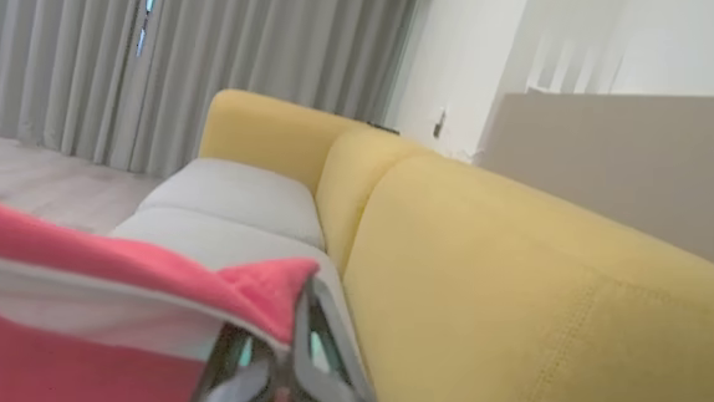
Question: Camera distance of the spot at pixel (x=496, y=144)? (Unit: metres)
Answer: Depth: 1.806 m.

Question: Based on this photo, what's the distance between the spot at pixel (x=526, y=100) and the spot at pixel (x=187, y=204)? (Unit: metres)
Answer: Approximately 0.955 m.

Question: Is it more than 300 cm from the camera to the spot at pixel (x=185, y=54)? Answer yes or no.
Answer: yes

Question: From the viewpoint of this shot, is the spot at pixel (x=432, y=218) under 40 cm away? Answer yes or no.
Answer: no

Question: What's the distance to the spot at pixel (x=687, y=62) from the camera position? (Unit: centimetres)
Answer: The camera is 153.0 cm from the spot at pixel (x=687, y=62).

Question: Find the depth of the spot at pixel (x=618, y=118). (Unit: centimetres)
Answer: Depth: 123.0 cm.

